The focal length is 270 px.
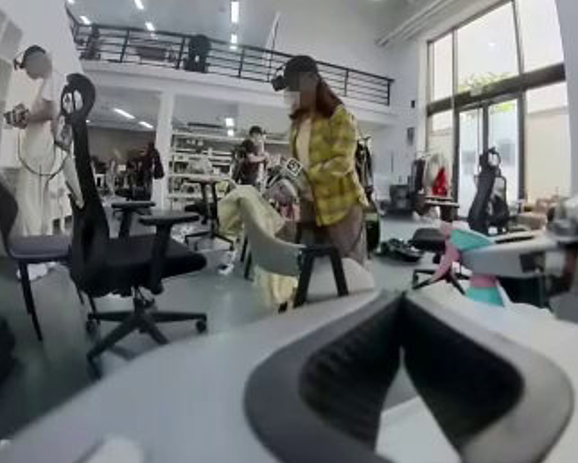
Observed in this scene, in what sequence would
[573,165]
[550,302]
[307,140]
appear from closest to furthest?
[550,302], [307,140], [573,165]

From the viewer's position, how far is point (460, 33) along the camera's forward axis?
4002 millimetres

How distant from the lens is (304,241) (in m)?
1.475

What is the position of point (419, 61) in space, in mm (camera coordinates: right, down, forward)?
(2920, -4044, 5040)

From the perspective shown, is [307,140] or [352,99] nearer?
[307,140]

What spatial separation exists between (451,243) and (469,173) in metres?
5.525

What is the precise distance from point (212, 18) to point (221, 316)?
9.046 m

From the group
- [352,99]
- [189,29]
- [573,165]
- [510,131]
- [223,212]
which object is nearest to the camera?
[223,212]

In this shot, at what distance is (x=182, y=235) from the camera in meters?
3.640

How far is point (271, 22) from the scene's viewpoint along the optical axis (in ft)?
22.511

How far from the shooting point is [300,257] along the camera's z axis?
1.010 m

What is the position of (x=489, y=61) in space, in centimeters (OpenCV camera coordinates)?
(369.5, -319.6, 346.3)

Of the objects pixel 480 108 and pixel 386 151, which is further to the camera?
pixel 386 151

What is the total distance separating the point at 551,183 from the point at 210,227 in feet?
16.499

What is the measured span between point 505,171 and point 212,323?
15.887 feet

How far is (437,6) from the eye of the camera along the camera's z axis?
372.9cm

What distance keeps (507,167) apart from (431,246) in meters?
3.518

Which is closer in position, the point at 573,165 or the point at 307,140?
the point at 307,140

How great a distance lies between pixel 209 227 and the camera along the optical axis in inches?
144.47

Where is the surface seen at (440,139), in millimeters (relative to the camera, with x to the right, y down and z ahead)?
(3363, -2024, 5160)

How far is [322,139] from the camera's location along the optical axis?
4.359ft

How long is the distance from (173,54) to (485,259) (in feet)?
24.240

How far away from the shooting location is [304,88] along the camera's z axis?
4.228ft
